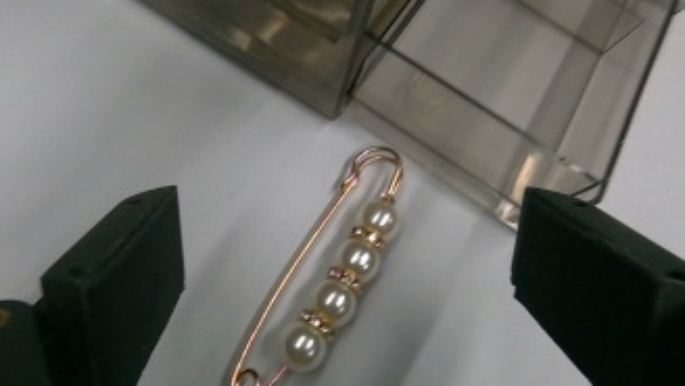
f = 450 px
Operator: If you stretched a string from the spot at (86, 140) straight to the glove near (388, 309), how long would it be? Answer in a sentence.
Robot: I can't find the glove in this picture.
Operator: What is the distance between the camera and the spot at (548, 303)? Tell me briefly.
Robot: Estimated at 0.085 m.
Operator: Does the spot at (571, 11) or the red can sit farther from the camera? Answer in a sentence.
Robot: I don't see a red can.
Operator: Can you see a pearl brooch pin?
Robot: yes
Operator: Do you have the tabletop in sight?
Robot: yes
